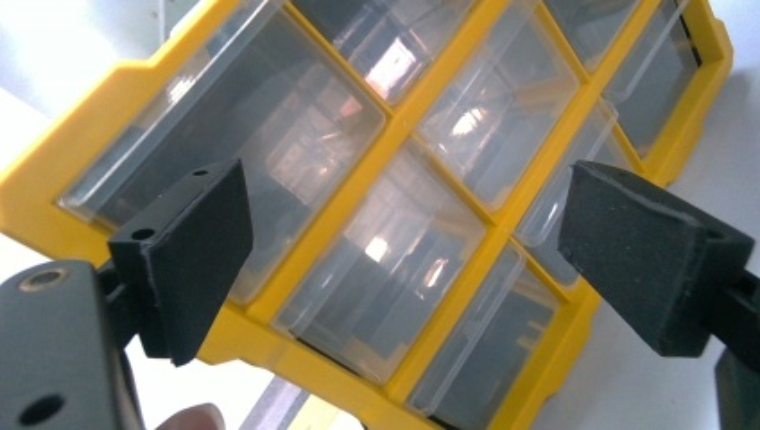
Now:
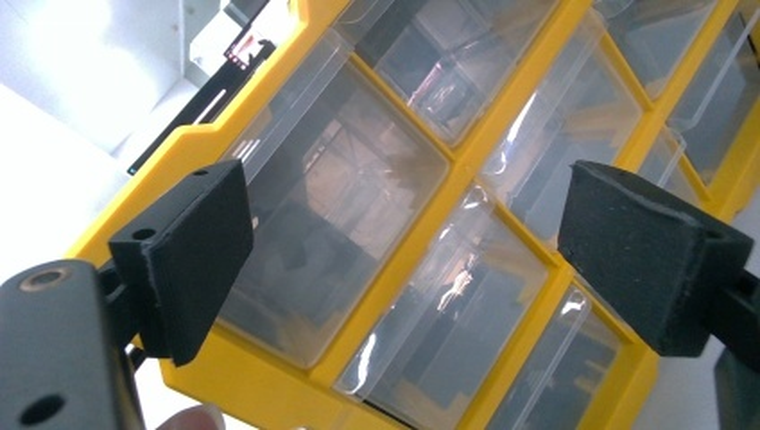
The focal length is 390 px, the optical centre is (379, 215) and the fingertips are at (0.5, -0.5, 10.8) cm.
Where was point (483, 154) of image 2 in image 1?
[420, 111]
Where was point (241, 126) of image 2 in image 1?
[176, 63]
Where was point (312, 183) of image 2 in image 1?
[247, 128]
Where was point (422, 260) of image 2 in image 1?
[357, 212]
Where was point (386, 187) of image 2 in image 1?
[321, 137]
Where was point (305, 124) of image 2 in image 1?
[239, 65]
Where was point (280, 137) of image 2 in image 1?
[213, 75]
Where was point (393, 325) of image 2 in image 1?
[327, 272]
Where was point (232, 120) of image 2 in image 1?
[168, 58]
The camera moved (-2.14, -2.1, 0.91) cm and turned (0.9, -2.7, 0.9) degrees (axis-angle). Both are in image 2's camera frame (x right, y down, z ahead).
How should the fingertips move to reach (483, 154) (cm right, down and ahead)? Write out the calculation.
In image 1: (420, 111)
Lens distortion: small
Without the rotation = (420, 111) rotated by (-0.9, 2.7, -0.9) degrees = (437, 116)
Disparity in x = 437 − 483 = -46 px
Pixels from centre = 437 − 379 = 58 px
Depth = (focal length × move right − pixels from centre × move ahead) ÷ disparity = (390 × (-2.14) − 58 × 0.91) ÷ (-46) = (-834.6 − 52.78) ÷ (-46) = -887.38 ÷ (-46) = 19.3 cm
Right of the camera = (x − centre x) × depth ÷ focal length = (483 − 379) × 19.3 ÷ 390 = 5.1 cm
Down from the camera = (y − centre y) × depth ÷ focal length = (154 − 215) × 19.3 ÷ 390 = -3.0 cm
Offset = (right, down, depth) − fingertips = (5.1, -3.0, 19.3) − (0.5, -0.5, 10.8) = (4.6, -2.5, 8.5) cm
Is that point where the fingertips would close? no
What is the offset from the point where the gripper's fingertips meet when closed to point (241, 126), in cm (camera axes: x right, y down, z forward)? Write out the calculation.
In image 1: (176, 63)
Lens distortion: small
Without the rotation = (176, 63) rotated by (-0.9, 2.7, -0.9) degrees = (198, 76)
Disparity in y = 76 − 126 = -50 px
Pixels from centre = 76 − 215 = -139 px
Depth = (focal length × move down − pixels from centre × move ahead) ÷ disparity = (390 × (-2.1) − (-139) × 0.91) ÷ (-50) = (-819 − (-126.49)) ÷ (-50) = -692.51 ÷ (-50) = 13.9 cm
Right of the camera = (x − centre x) × depth ÷ focal length = (241 − 379) × 13.9 ÷ 390 = -4.9 cm
Down from the camera = (y − centre y) × depth ÷ focal length = (126 − 215) × 13.9 ÷ 390 = -3.2 cm
Offset = (right, down, depth) − fingertips = (-4.9, -3.2, 13.9) − (0.5, -0.5, 10.8) = (-5.4, -2.7, 3.1) cm
Is that point where the fingertips would close? no
